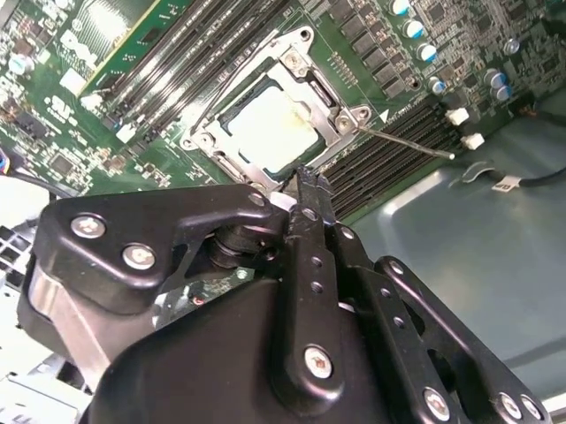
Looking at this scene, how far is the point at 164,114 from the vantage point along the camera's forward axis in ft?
0.679

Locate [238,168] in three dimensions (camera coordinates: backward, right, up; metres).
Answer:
(-0.223, -0.027, 0.027)

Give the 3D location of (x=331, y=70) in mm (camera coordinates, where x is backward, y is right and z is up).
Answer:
(-195, 28, 78)

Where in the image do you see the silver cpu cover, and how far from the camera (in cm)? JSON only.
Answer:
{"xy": [300, 64], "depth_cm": 18.8}

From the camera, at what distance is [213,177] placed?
23.4 centimetres

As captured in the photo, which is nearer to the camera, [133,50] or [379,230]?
[133,50]

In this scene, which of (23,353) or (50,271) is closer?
(50,271)

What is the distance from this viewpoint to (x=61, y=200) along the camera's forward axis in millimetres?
71

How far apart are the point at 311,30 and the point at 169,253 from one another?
0.508 ft

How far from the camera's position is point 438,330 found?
0.324 feet

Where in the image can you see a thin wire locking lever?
(408, 141)

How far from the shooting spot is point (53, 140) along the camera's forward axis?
0.718ft

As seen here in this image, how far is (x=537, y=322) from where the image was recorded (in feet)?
0.450

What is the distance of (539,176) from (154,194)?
18.6cm

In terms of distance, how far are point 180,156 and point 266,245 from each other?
5.35 inches

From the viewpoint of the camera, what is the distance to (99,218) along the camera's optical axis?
7.3cm

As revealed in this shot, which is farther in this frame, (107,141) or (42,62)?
(107,141)

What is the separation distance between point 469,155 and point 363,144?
0.067 meters

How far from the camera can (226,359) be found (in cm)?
6.2
